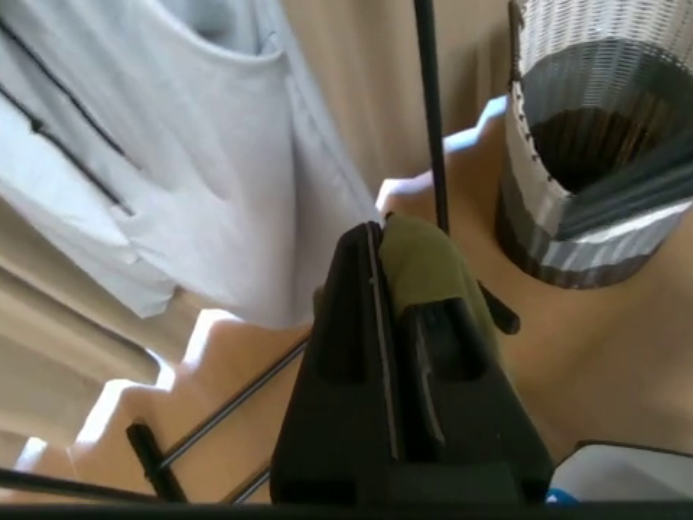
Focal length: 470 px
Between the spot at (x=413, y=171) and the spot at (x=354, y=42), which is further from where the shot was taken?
The spot at (x=413, y=171).
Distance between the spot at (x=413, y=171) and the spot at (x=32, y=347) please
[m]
0.914 metres.
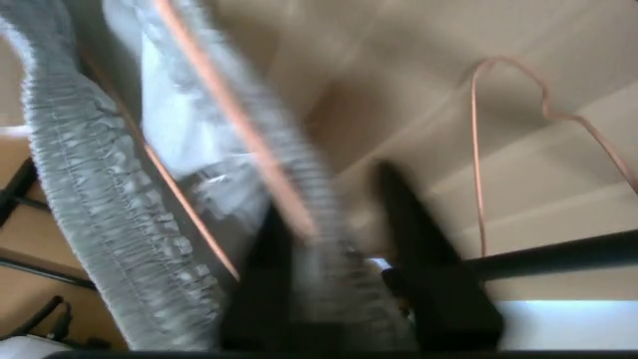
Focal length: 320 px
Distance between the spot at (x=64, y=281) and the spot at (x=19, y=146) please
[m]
0.411 metres.
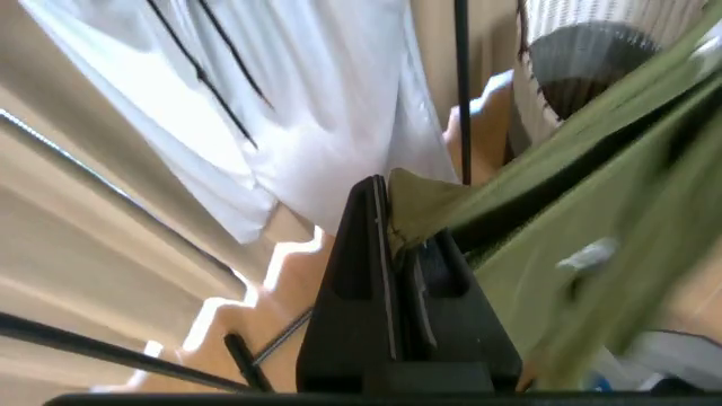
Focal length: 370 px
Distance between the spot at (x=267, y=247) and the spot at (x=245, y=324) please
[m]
0.232 metres.
